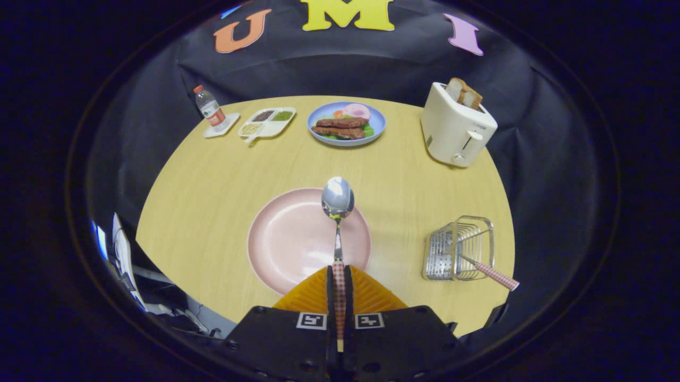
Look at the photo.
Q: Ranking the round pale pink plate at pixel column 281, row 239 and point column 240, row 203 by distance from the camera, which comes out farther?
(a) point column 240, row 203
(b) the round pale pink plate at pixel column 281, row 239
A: a
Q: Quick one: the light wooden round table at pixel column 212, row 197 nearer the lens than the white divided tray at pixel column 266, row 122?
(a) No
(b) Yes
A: b
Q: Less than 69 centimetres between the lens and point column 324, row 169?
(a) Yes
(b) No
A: a
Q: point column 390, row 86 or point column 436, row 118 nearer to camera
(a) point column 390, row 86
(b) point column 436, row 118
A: b
